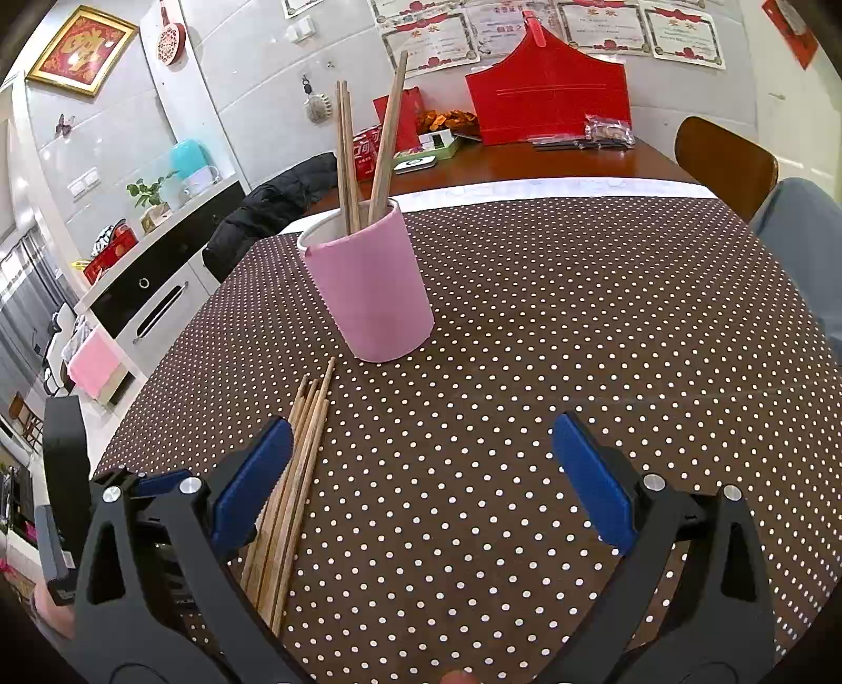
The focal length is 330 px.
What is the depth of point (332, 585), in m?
0.138
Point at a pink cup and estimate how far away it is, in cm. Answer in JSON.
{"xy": [367, 276], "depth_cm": 21.8}
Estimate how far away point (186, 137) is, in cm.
105.7
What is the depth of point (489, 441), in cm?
18.9
